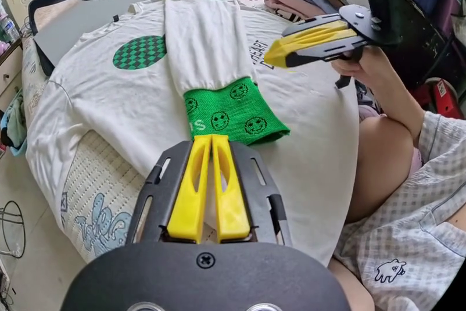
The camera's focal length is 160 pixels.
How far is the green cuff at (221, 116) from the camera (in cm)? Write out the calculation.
Actual size ≈ 10.6 cm
Edges: (188, 123), (269, 107)
Apparent size = √((269 - 188)² + (123 - 107)²) = 83 px
Distance from the camera = focal length · actual size / apparent size = 160 · 10.6 / 83 = 20.4 cm
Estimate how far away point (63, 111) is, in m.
0.236
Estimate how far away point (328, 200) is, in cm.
16.2
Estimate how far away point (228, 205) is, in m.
0.071
